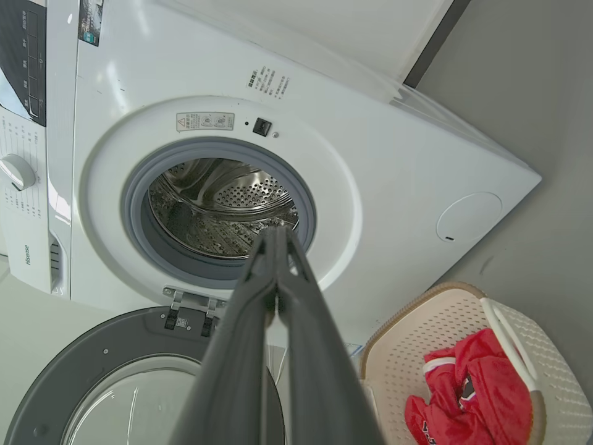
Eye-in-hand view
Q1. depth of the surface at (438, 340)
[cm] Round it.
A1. 60

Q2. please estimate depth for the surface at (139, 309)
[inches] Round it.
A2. 24

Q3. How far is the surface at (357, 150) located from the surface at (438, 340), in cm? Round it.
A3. 40

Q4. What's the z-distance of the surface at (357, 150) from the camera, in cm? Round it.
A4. 45

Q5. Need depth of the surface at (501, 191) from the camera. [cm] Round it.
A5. 53

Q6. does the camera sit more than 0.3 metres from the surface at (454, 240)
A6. Yes

